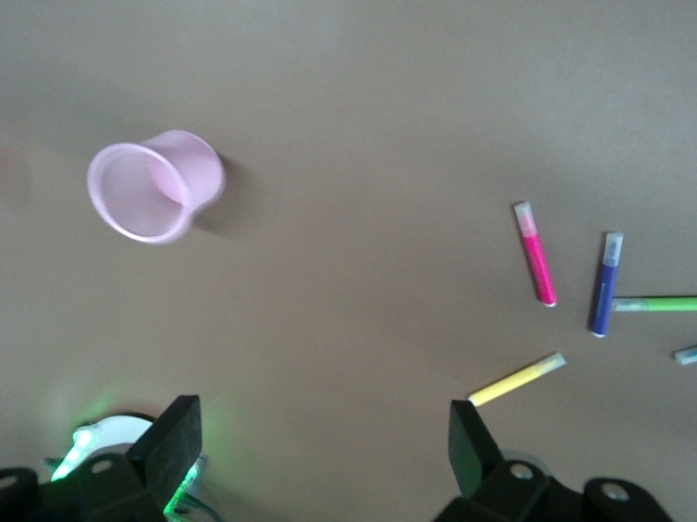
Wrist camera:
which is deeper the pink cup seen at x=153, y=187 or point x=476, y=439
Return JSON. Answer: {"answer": "pink cup seen at x=153, y=187"}
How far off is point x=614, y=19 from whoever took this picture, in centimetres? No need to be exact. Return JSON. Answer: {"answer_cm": 36}
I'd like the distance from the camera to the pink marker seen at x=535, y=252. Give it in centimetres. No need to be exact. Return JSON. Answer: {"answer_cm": 46}
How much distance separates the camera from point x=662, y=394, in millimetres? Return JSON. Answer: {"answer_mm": 538}
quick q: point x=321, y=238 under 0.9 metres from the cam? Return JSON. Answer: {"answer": true}
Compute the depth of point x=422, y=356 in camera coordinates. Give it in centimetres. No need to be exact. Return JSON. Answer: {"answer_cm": 54}
